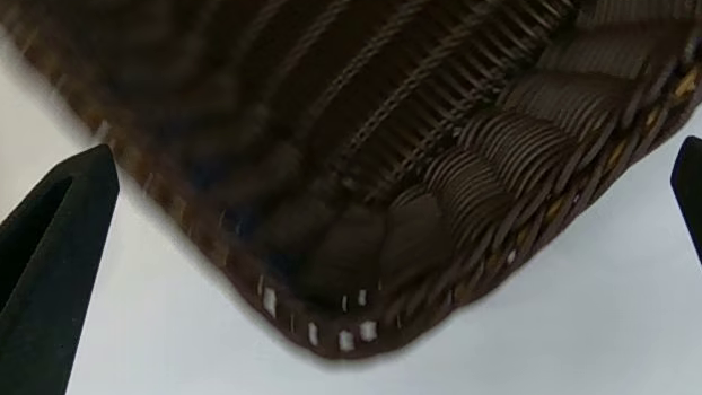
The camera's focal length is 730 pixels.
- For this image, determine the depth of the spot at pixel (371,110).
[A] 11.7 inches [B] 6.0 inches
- [A]
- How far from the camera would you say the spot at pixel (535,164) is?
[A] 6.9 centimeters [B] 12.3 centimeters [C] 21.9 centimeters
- [C]
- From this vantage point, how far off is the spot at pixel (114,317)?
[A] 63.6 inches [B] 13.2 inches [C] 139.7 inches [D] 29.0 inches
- [B]
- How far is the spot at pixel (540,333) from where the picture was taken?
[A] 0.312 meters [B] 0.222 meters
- [A]
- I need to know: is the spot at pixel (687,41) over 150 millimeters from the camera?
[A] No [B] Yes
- [B]
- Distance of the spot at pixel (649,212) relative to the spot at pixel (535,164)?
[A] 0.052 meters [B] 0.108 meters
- [B]
